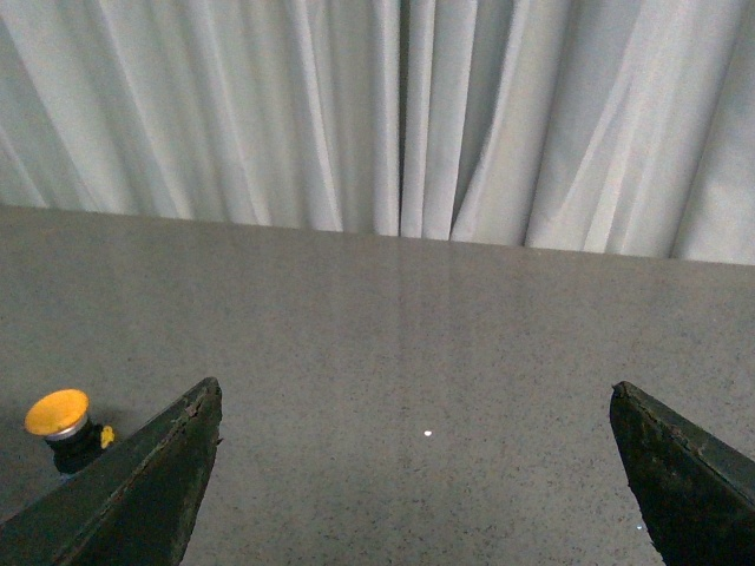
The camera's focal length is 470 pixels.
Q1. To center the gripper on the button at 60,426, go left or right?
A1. left

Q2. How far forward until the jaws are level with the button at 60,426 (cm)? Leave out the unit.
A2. 14.6

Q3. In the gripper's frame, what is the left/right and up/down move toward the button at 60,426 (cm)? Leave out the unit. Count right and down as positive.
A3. [-22.0, 16.5]

